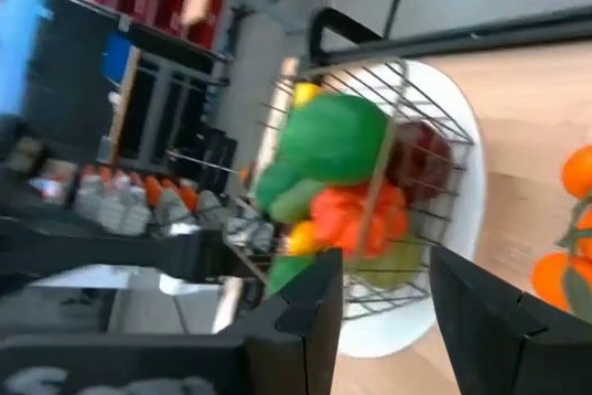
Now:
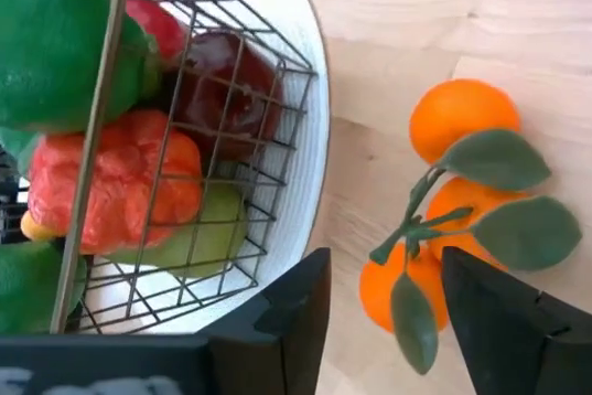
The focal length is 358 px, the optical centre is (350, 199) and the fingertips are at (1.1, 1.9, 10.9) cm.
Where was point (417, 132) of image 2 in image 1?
[568, 177]
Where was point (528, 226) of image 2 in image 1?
out of view
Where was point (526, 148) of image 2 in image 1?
out of view
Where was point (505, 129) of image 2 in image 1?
out of view
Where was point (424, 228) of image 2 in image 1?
[585, 231]
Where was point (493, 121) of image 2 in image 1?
out of view
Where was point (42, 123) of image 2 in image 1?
[340, 179]
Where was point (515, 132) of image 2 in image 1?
out of view
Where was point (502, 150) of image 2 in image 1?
out of view
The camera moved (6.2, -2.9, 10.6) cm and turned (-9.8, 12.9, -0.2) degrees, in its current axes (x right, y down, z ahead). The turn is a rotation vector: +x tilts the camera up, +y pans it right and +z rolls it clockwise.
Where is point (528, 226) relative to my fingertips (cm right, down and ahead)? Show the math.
In image 1: out of view, so can't triangulate
Depth ~ 12.9 cm
Right of the camera = (x - centre x) * depth / focal length = (528 - 350) * 12.9 / 358 = 6.4 cm
Down from the camera = (y - centre y) * depth / focal length = (226 - 199) * 12.9 / 358 = 1.0 cm
From the fingertips = (right, down, depth) - fingertips = (6.4, 1.0, 12.9) - (1.1, 1.9, 10.9) = (5.3, -0.9, 2.0) cm
Would closing now pinch that exact spot? no
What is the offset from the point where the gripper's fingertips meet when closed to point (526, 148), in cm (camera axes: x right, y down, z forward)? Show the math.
In image 1: out of view, so can't triangulate
Depth ~ 13.8 cm
Right of the camera = (x - centre x) * depth / focal length = (526 - 350) * 13.8 / 358 = 6.8 cm
Down from the camera = (y - centre y) * depth / focal length = (148 - 199) * 13.8 / 358 = -2.0 cm
From the fingertips = (right, down, depth) - fingertips = (6.8, -2.0, 13.8) - (1.1, 1.9, 10.9) = (5.7, -3.9, 2.9) cm
Would closing now pinch that exact spot? no
